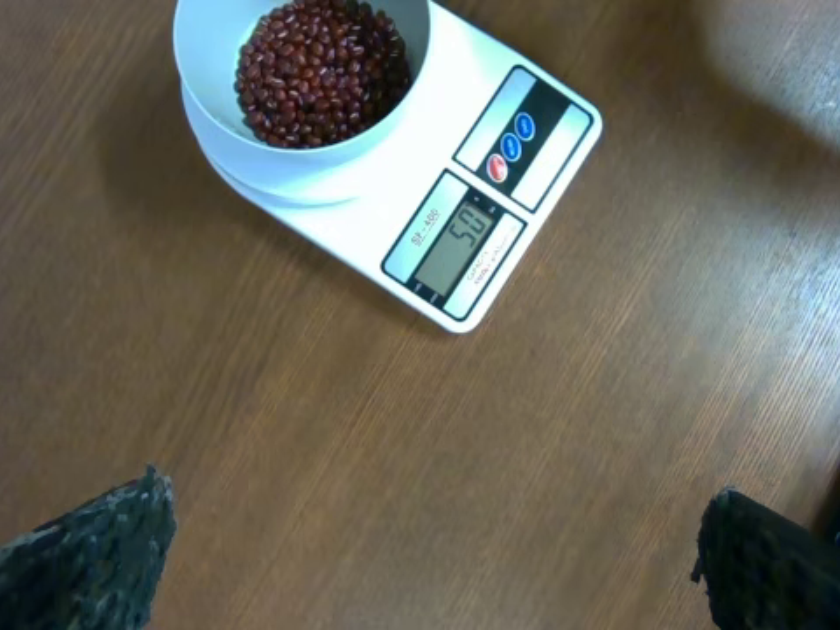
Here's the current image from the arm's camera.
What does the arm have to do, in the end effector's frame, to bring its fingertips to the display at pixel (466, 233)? You'd move 12 millimeters right, 26 millimeters down and 232 millimeters forward.
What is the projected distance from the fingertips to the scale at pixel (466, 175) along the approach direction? 248 millimeters along the approach axis.
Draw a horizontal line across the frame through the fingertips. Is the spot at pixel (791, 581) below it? Yep.
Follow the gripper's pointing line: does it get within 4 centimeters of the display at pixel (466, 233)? Yep.
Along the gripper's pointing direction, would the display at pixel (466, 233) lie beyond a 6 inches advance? Yep.
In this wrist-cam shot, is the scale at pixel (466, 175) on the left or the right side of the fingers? Should be right.
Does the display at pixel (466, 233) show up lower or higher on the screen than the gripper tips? The display at pixel (466, 233) is higher in the image.
